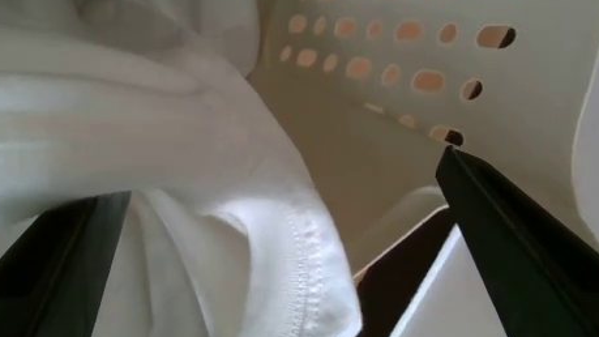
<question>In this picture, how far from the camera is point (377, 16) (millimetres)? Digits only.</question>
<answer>363</answer>
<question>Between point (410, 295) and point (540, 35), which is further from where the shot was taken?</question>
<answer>point (410, 295)</answer>
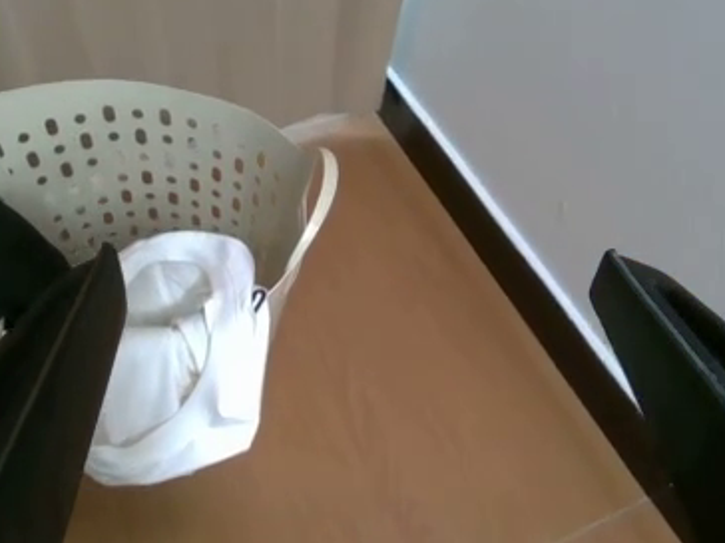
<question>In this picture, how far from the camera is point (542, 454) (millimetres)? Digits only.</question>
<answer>908</answer>
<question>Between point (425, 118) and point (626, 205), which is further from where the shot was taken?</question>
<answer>point (425, 118)</answer>
